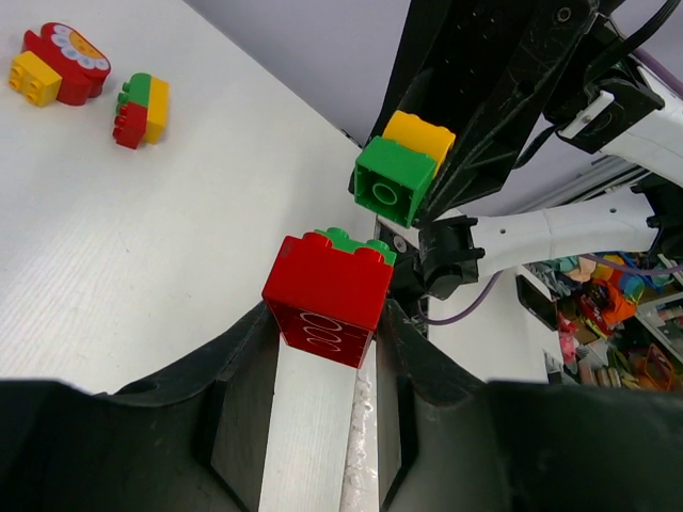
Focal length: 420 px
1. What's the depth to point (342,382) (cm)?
It's roughly 48.3 cm from the lens.
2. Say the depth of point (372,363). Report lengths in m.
Around 0.529 m.
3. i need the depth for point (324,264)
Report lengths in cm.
Around 11.1 cm.
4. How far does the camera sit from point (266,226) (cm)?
Its depth is about 50.3 cm.
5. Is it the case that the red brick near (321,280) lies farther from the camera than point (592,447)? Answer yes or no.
yes
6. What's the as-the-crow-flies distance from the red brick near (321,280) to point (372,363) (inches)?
Around 17.3 in.
